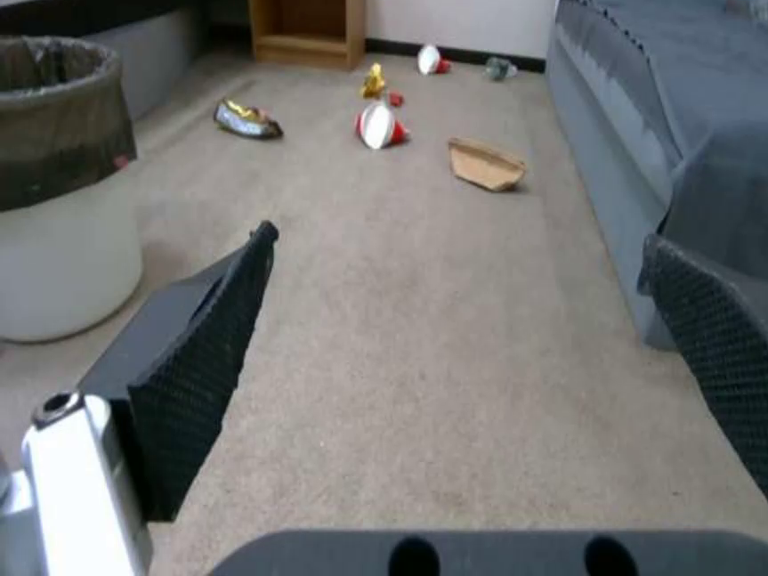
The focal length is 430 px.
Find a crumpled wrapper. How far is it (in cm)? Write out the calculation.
Location: (246, 118)
Edges: (213, 110), (282, 133)
Apparent size = √((282 − 213)² + (133 − 110)²) = 73 px
Actual size ≈ 19.5 cm
Distance from the camera = focal length × actual size / apparent size = 430 × 19.5 / 73 = 114.9 cm
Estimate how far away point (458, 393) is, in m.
0.565
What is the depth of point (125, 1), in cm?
111.6
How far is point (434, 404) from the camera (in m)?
0.550
